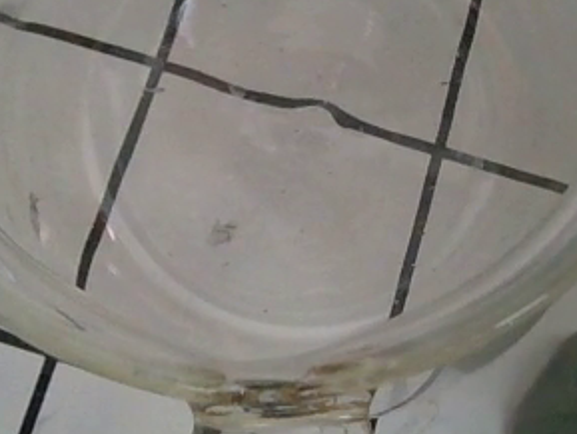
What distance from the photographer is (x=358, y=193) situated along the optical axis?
0.870 feet

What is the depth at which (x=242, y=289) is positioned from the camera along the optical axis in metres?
0.243

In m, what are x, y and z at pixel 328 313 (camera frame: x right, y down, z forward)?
(0.013, 0.030, 0.250)

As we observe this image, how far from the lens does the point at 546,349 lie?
0.255 metres

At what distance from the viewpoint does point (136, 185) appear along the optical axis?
240 millimetres

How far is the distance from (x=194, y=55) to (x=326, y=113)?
4.8cm

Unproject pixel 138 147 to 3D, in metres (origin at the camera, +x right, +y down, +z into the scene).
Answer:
(-0.046, -0.022, 0.245)

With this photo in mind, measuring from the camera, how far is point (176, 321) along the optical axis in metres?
0.235

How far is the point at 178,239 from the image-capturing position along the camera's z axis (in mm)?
240

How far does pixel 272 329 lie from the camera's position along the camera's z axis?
0.793 ft

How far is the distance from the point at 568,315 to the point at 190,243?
124 mm

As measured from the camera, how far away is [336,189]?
262 millimetres

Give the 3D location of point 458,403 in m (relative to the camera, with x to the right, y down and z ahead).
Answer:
(0.053, 0.058, 0.248)

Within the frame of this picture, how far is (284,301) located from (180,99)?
72 mm

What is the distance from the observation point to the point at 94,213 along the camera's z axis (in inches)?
9.19
